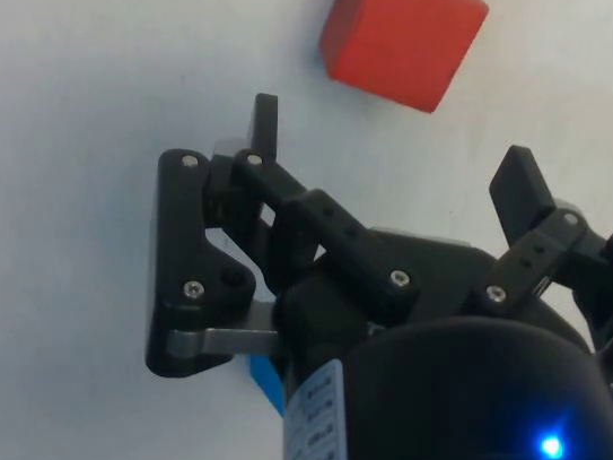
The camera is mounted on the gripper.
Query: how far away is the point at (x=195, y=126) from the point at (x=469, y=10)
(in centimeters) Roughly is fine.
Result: ~14 cm
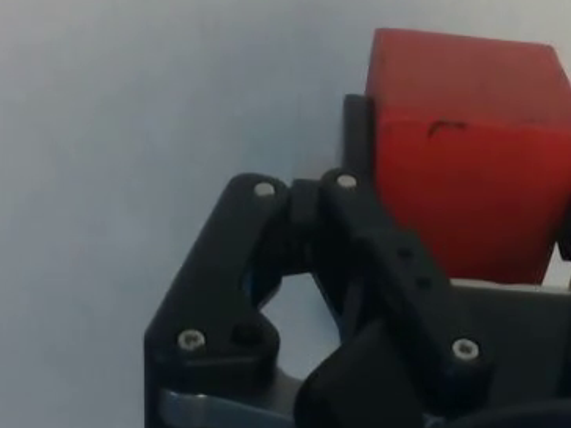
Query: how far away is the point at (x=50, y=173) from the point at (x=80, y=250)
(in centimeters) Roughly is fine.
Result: ~4 cm
